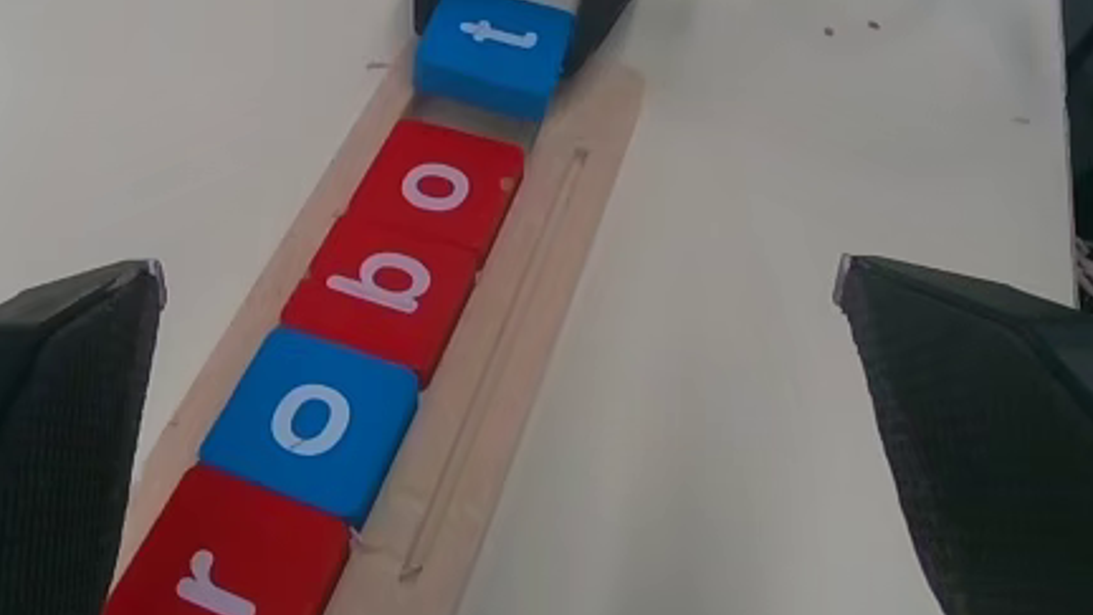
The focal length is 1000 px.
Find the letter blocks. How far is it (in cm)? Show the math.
Pixel: (365, 373)
Edge pixels: (239, 386), (392, 452)
Apparent span = sqrt((392 - 239)**2 + (452 - 386)**2) = 167 px
Real span ~ 3.0 cm
Depth = focal length * real span / apparent span = 1000 * 3.0 / 167 = 18.0 cm
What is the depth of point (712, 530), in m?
0.172
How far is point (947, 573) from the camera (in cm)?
8.4
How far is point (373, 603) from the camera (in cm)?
16.0
